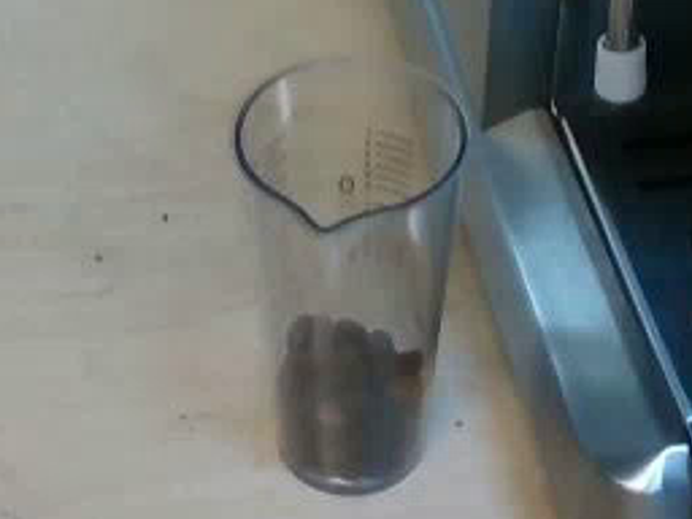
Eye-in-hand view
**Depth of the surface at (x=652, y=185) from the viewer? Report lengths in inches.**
16.9 inches

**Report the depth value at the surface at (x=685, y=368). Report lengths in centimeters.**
38.6 centimeters

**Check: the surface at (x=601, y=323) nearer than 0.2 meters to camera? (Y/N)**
N

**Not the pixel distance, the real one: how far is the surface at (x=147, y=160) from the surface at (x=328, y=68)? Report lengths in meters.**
0.150 meters

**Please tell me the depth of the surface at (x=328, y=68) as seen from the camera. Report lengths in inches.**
14.9 inches

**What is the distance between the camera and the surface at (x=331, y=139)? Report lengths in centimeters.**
38.5 centimeters

